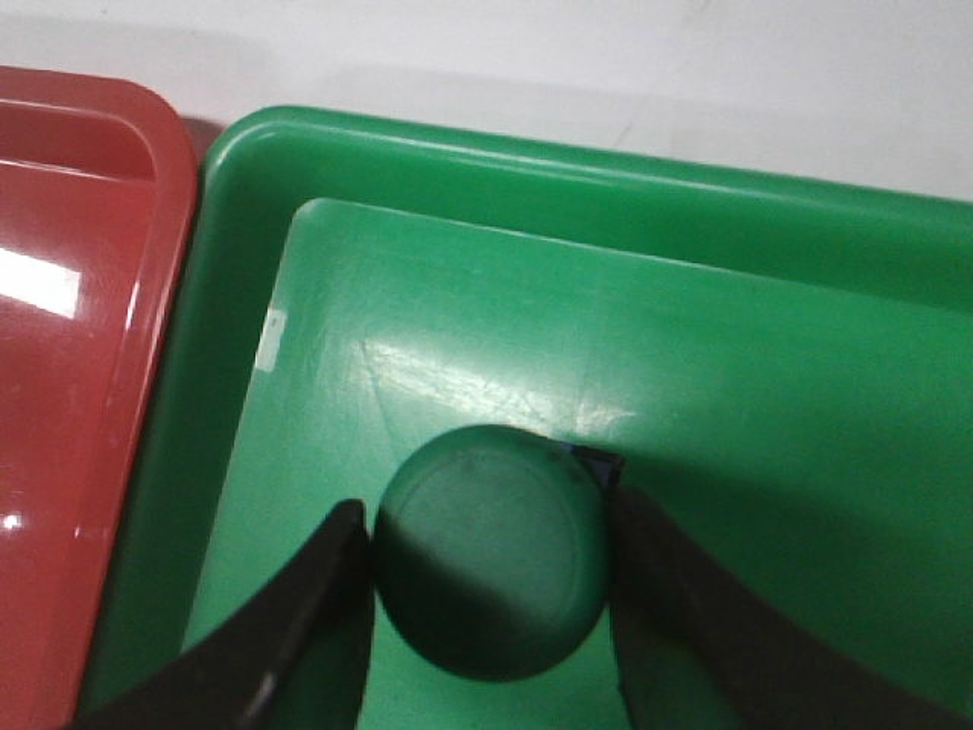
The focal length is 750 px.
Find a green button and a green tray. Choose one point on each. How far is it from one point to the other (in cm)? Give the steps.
Green button: at (491, 546), depth ~ 11.3 cm
Green tray: at (751, 333), depth ~ 20.6 cm
Gap in the image plane ~ 8.0 cm
Depth gap = 20.6 - 11.3 = 9.3 cm
Total distance = sqrt(gap in the image plane**2 + depth gap**2) = sqrt(8.0**2 + 9.3**2) = 12.3 cm
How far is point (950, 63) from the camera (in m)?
0.199
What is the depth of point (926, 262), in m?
0.182
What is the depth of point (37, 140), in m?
0.252
